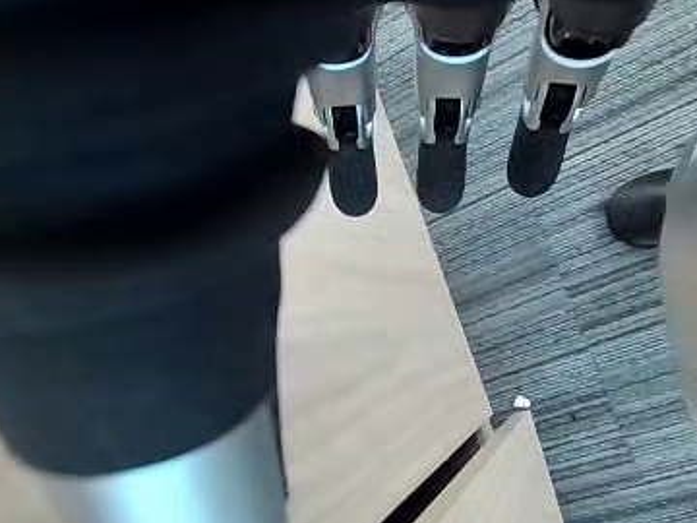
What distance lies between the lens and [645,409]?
539mm

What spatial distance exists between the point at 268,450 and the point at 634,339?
0.539 metres

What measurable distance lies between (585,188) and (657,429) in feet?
0.789

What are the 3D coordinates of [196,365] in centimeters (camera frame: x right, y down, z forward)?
(-1.9, 1.3, 7.2)

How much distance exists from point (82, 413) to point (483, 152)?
596 millimetres

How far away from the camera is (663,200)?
1.755 feet

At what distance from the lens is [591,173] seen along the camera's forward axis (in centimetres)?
57.5

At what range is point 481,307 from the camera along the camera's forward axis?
23.99 inches

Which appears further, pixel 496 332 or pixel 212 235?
pixel 496 332

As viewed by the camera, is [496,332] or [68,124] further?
[496,332]

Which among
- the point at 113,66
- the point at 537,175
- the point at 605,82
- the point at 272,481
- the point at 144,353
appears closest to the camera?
the point at 113,66

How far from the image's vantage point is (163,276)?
0.061m

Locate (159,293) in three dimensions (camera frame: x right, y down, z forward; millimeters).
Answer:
(-20, 3, 63)

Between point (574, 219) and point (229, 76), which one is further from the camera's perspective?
point (574, 219)

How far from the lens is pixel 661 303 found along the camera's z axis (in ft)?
1.777

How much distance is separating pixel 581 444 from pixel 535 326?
0.413ft

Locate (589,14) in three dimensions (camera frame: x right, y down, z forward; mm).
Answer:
(42, -43, 107)

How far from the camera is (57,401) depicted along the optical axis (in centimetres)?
5.8

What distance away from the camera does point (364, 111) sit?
0.123 m

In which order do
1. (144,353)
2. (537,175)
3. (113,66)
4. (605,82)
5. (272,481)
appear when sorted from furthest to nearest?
(605,82) > (537,175) > (272,481) > (144,353) > (113,66)

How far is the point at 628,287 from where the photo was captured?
55.4 cm

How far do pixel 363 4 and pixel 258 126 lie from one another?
15 millimetres
